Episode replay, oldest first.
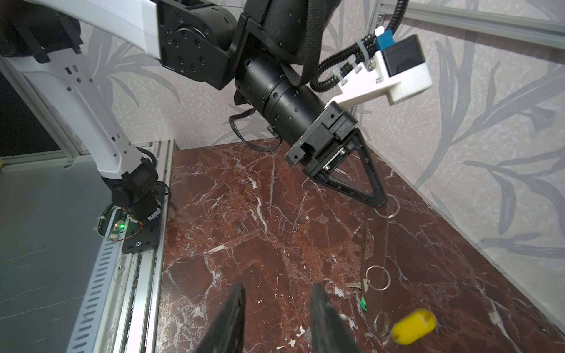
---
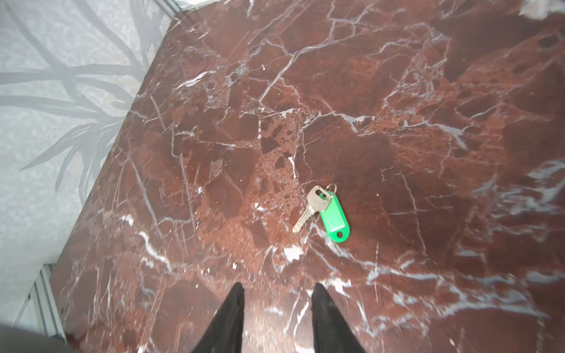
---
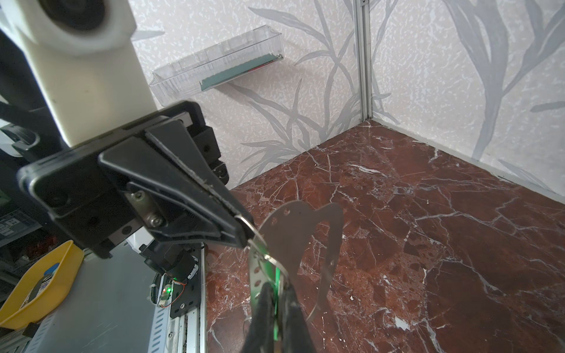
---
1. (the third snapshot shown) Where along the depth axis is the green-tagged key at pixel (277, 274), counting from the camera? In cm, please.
approx. 8.7 centimeters
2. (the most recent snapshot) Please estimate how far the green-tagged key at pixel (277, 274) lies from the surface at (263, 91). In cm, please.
approx. 67.4 centimeters
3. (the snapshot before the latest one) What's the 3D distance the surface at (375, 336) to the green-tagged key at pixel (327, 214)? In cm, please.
approx. 9.9 centimeters
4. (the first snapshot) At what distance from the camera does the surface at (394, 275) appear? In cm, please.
approx. 42.6 centimeters
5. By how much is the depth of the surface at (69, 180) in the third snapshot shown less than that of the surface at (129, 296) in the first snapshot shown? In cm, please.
28.4 centimeters
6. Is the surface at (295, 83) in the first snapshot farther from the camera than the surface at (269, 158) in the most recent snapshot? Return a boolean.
false
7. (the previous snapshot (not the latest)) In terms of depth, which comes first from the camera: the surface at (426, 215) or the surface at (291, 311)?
the surface at (426, 215)
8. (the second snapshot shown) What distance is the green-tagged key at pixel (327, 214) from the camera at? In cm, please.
approx. 20.1 centimeters
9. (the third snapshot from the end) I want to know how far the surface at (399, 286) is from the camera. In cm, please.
approx. 41.1 centimeters
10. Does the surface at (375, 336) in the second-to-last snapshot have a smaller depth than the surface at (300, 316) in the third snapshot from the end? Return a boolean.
true
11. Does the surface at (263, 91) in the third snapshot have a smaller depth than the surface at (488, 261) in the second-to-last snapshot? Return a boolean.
false
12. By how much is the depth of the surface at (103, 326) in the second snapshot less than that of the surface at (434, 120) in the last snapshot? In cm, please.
24.4 centimeters
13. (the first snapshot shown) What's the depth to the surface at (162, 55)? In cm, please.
approx. 19.9 centimeters
